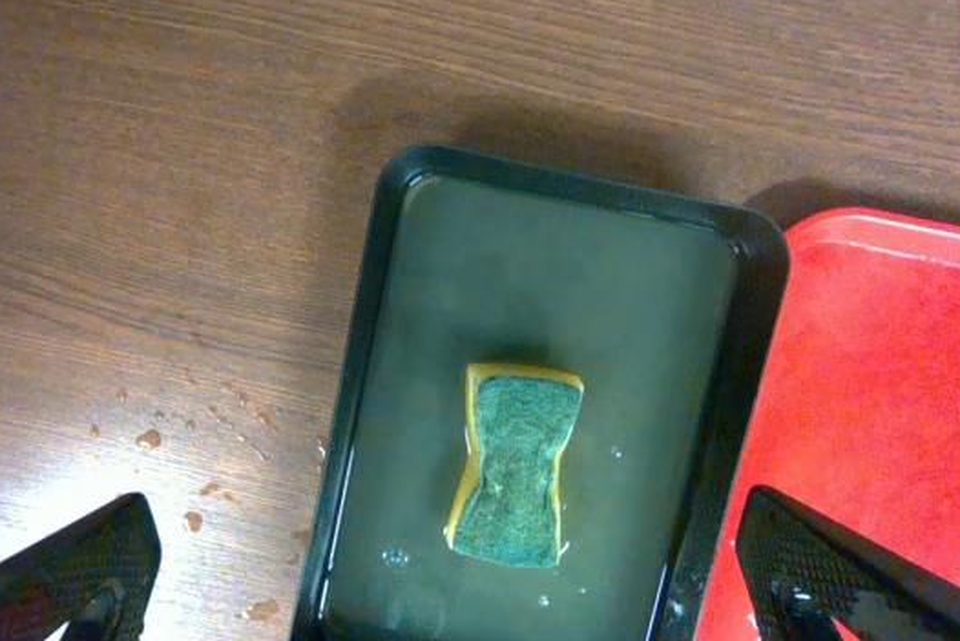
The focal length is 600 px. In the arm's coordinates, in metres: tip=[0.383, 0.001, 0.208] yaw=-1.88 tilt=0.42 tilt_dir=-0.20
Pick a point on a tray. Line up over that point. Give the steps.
Tray: pixel (599, 278)
Where the gripper would land: (471, 367)
Gap right in the picture ≈ 0.065 m
Gap up in the picture ≈ 0.045 m
Picture right, in the arm's axes = (cos(yaw), sin(yaw)) = (cos(-1.88), sin(-1.88)) = (-0.304, -0.953)
Picture up, in the arm's axes = (-sin(yaw), cos(yaw)) = (0.953, -0.304)
Move = gap right × picture right + gap up × picture up = 0.065 × (-0.304, -0.953) + 0.045 × (0.953, -0.304) = (0.023, -0.076) m
New position = tip + move = (0.383, 0.001) + (0.023, -0.076) = (0.406, -0.075) m
Distance to move = √(0.023² + (-0.076)²) = 0.079 m
Lined up before moving (within 0.02 m)? 0.079 ≥ 0.02, so no
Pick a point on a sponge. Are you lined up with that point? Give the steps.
Sponge: pixel (521, 397)
Where the gripper would land: (471, 367)
Gap right in the picture ≈ 0.024 m
Gap up in the picture ≈ -0.012 m
Picture right, in the arm's axes = (cos(yaw), sin(yaw)) = (cos(-1.88), sin(-1.88)) = (-0.304, -0.953)
Picture up, in the arm's axes = (-sin(yaw), cos(yaw)) = (0.953, -0.304)
Move = gap right × picture right + gap up × picture up = 0.024 × (-0.304, -0.953) + (-0.012) × (0.953, -0.304) = (-0.019, -0.019) m
New position = tip + move = (0.383, 0.001) + (-0.019, -0.019) = (0.364, -0.018) m
Distance to move = √((-0.019)² + (-0.019)²) = 0.027 m
Lined up (within 0.02 m)? 0.027 ≥ 0.02, so no
